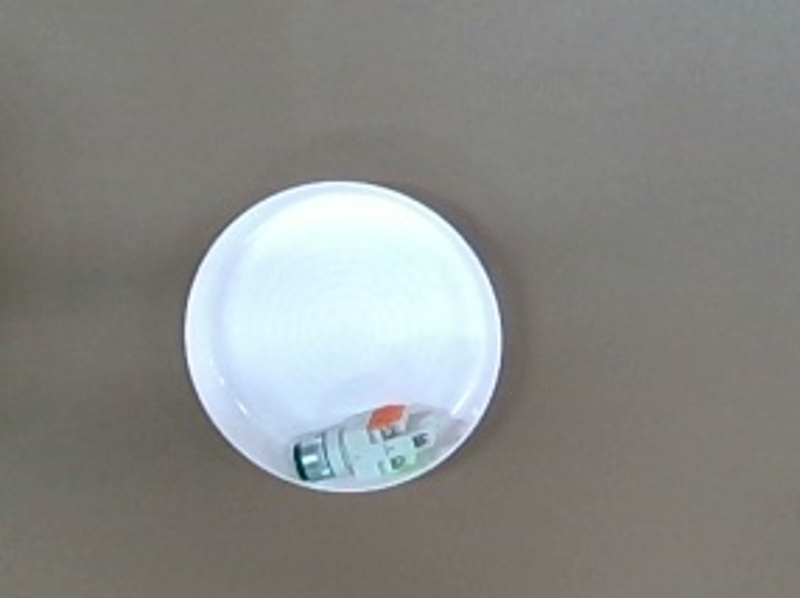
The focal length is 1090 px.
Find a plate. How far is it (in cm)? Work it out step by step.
Location: (342, 303)
Edge pixels: (186, 336), (499, 336)
Span in pixels = 499 - 186 = 313 px
Actual span ~ 18.1 cm
Depth = focal length * actual span / span in pixels = 1090 * 18.1 / 313 = 63.0 cm
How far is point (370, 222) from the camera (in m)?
0.624
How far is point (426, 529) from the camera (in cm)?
66.0
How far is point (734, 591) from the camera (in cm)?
66.0
